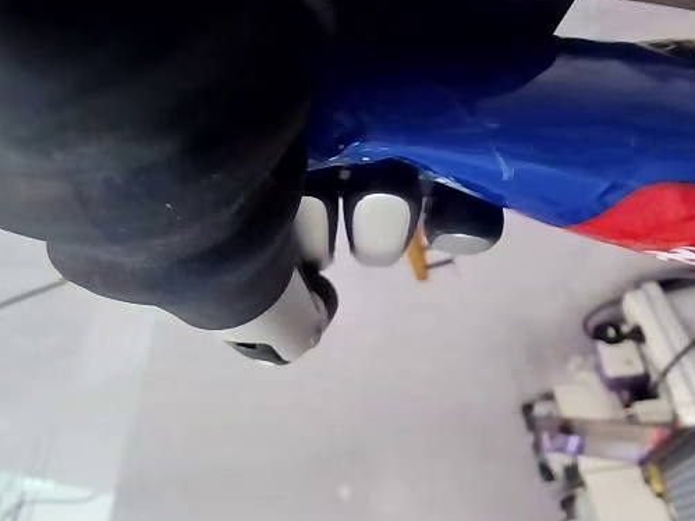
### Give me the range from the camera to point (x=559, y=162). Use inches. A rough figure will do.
3

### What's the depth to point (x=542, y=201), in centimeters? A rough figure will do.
9

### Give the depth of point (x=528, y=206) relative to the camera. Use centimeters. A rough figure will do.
9

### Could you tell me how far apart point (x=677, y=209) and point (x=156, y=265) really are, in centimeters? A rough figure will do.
9

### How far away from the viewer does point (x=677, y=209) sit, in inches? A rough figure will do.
3

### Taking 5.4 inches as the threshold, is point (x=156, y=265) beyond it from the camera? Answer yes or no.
No

